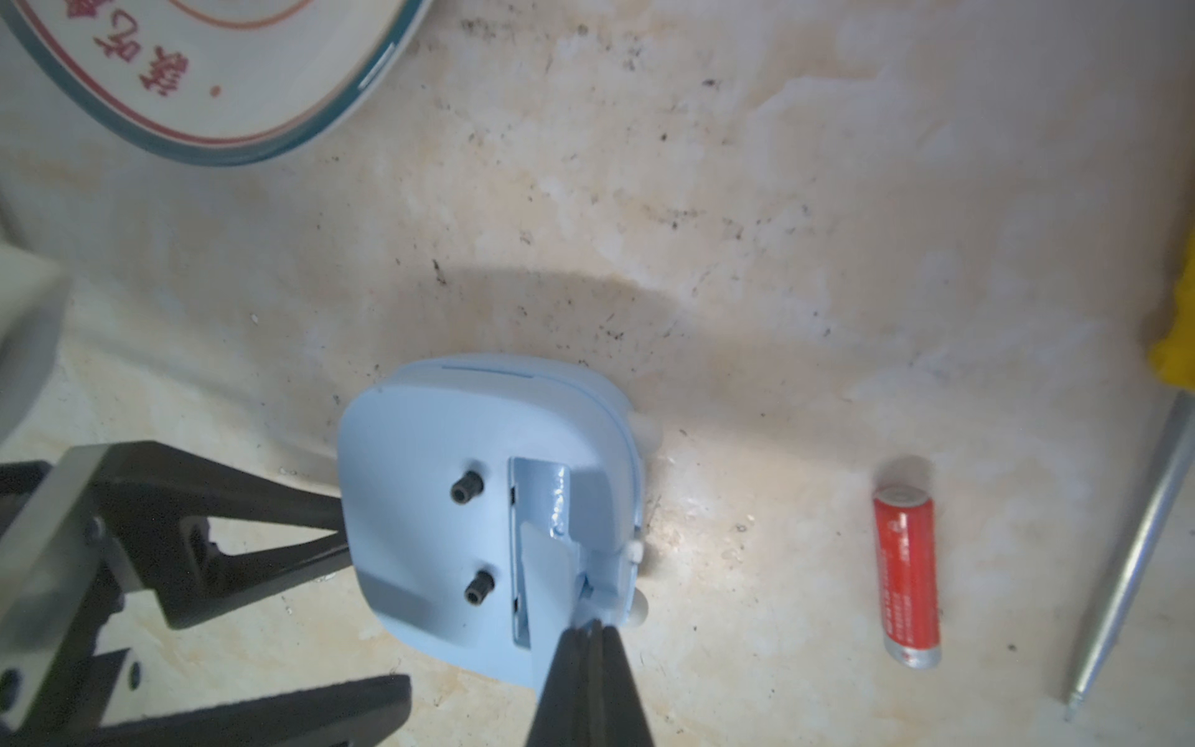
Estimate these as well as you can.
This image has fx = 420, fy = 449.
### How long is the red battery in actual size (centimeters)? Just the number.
5.0

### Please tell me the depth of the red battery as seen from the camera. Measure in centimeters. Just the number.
11.4

